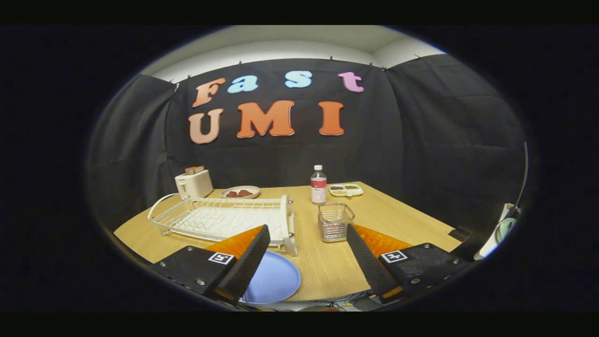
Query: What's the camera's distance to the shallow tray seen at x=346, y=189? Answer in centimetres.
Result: 72.2 centimetres
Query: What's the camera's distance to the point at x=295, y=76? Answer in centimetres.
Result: 75.5 centimetres
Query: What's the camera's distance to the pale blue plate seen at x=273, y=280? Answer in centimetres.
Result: 21.0 centimetres
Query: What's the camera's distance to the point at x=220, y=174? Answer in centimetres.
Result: 84.1 centimetres
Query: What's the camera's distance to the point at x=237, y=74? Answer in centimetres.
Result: 71.5 centimetres
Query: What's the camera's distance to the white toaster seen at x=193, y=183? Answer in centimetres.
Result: 55.9 centimetres
